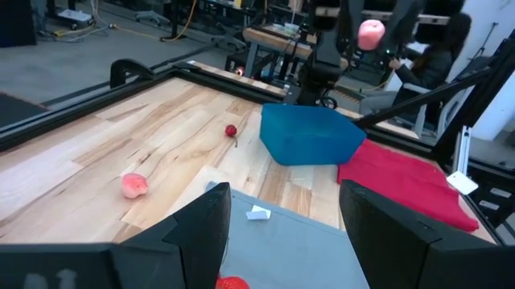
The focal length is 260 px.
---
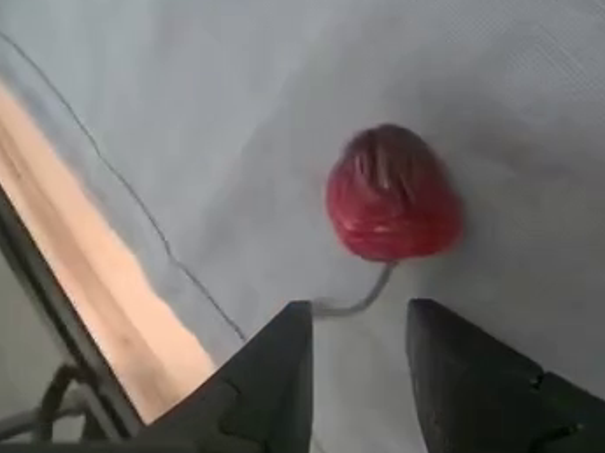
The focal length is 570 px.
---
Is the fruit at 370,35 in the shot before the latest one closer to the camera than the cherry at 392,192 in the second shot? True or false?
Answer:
false
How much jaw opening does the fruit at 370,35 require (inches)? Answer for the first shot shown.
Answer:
1
